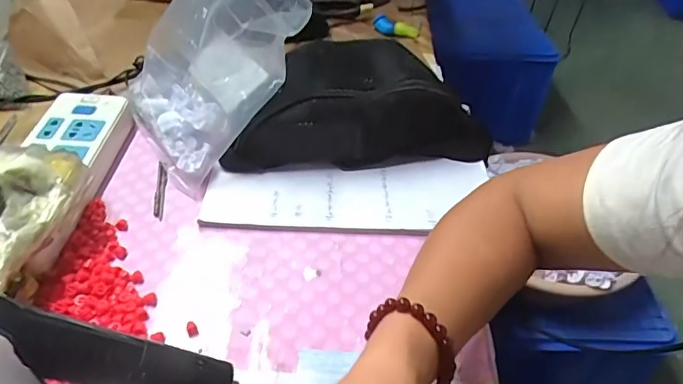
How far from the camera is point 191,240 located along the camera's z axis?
0.48 meters

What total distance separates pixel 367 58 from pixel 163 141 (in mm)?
249

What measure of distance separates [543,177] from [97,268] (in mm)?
371

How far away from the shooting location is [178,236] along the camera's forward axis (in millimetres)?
489

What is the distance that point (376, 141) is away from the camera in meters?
0.55

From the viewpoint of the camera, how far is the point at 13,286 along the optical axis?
384 mm

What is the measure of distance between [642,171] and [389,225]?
0.25 metres

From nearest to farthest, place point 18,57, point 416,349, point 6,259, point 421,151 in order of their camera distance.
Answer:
point 416,349, point 6,259, point 421,151, point 18,57

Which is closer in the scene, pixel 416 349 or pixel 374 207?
pixel 416 349

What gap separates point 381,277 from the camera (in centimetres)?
45.6

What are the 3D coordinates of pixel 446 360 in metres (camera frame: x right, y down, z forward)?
(0.056, 0.090, 0.271)

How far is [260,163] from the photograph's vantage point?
54.8cm

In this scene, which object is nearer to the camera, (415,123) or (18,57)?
(415,123)

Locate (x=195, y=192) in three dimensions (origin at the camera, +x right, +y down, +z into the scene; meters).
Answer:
(-0.154, 0.000, 0.534)

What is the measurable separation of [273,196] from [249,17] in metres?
0.18

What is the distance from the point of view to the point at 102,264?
446 millimetres

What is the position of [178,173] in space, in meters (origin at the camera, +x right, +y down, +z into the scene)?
(-0.175, -0.020, 0.545)

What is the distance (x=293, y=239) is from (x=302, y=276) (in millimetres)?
45

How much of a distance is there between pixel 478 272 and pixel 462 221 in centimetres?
3.6

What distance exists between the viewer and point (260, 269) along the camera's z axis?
18.37 inches

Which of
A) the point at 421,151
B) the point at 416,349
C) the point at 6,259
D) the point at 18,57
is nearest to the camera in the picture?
the point at 416,349

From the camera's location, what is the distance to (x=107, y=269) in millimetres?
443
